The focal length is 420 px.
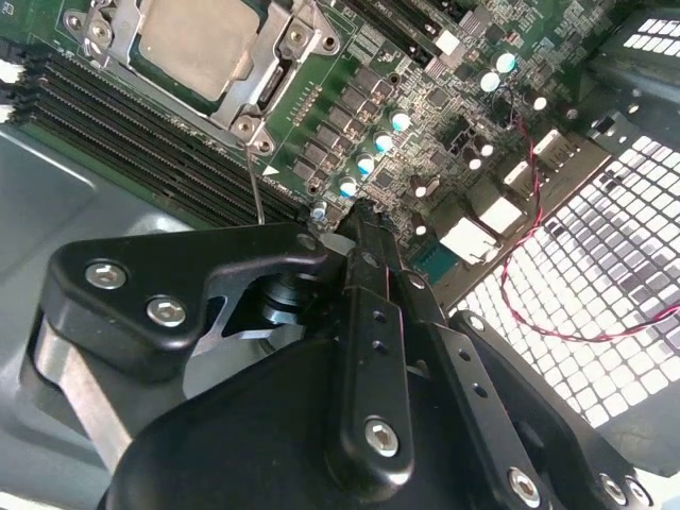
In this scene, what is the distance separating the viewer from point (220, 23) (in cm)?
17.1

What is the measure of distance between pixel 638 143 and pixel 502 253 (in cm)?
6.8

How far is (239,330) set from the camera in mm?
102

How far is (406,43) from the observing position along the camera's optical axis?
0.176 meters

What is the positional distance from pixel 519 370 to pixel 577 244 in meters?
0.084

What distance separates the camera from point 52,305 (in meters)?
0.067

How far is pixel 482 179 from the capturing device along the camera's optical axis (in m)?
0.207

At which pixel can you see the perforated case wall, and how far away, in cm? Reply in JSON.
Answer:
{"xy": [627, 213], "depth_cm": 14.9}

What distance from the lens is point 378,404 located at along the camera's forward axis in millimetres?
68

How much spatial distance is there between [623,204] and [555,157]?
45mm

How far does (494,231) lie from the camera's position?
0.197 m

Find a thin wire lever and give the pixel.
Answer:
[255,186]

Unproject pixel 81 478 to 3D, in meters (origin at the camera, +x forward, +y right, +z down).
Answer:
(0.121, -0.075, 0.066)

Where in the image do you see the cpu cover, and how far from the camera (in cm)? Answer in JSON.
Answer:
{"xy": [278, 66], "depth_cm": 18.3}

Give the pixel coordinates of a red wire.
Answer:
[537,214]

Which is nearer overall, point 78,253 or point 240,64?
point 78,253

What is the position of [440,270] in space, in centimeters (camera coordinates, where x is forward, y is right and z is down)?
(22.9, 5.6, 0.9)

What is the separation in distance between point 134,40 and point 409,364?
174mm

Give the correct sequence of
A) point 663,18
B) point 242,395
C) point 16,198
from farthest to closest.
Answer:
point 16,198
point 663,18
point 242,395

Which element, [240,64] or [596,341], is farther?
[240,64]

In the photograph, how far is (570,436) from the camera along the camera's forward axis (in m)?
0.085
